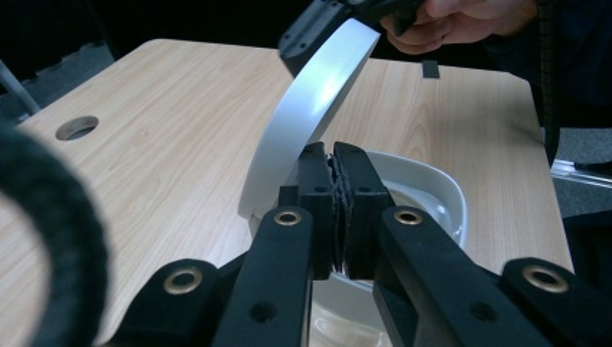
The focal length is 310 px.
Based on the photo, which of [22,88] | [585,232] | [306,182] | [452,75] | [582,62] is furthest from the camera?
[22,88]

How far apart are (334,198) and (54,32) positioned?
7.952ft

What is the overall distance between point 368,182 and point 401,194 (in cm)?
8.6

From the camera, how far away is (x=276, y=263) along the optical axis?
0.062m

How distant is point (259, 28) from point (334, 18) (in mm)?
810

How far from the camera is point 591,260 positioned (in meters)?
0.267

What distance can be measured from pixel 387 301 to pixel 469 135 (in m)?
0.303

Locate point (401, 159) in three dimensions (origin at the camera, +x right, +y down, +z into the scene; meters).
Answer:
(0.050, -0.007, 0.163)

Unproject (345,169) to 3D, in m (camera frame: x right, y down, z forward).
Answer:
(0.012, -0.001, 0.096)

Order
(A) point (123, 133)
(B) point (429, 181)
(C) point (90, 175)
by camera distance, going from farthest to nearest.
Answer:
(A) point (123, 133) > (C) point (90, 175) > (B) point (429, 181)

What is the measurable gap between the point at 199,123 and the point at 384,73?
251 millimetres

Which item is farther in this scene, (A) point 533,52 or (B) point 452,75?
(B) point 452,75

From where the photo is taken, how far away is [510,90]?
0.379 metres

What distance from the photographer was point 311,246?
0.068 m

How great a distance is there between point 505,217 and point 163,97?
41.5 cm

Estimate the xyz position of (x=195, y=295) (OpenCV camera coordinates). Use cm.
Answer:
(-2.0, 2.2, 5.7)

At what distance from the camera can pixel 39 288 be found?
24.0cm

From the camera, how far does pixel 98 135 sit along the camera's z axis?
372 millimetres

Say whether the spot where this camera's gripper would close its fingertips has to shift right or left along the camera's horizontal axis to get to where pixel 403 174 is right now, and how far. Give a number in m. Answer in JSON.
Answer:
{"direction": "right", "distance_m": 0.042}

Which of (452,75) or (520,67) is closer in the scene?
(520,67)

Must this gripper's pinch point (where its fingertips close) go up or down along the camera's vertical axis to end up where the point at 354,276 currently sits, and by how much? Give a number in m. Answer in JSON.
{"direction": "down", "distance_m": 0.026}

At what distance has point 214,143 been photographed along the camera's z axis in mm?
346

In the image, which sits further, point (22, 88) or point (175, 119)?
point (22, 88)

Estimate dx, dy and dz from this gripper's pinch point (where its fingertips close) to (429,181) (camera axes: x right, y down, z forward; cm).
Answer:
(5.3, 0.2, 4.8)

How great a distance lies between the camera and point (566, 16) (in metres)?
0.228

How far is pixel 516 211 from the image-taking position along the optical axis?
0.851 feet

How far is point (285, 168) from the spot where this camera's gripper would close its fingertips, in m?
0.018
